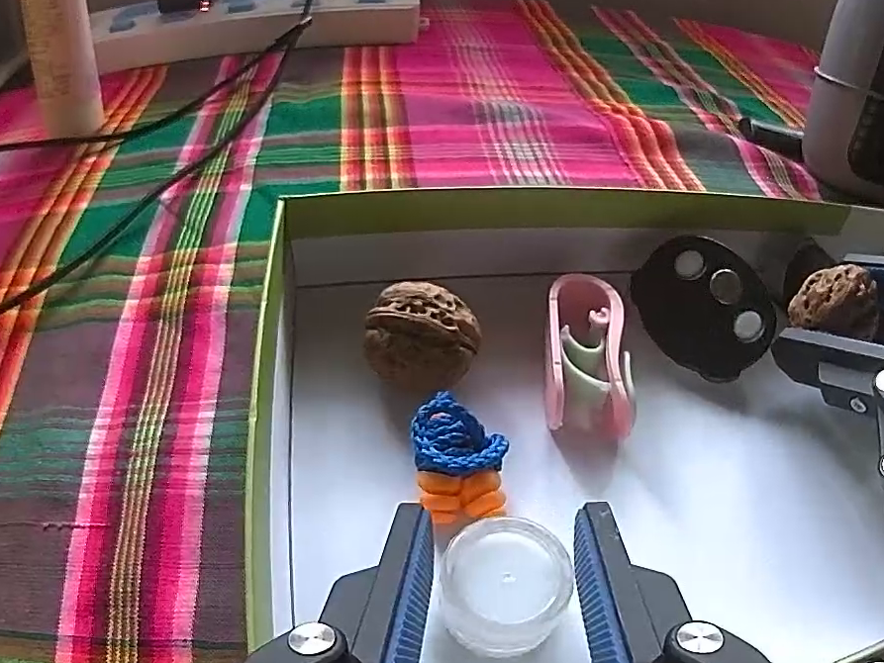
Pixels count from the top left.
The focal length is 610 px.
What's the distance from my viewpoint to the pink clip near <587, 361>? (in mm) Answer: 162 mm.
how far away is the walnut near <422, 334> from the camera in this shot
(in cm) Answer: 15 cm.
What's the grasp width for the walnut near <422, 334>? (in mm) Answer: 29 mm.
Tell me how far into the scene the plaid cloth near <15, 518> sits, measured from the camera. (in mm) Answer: 124 mm.
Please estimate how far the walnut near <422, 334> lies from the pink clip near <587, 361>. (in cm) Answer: 4 cm.
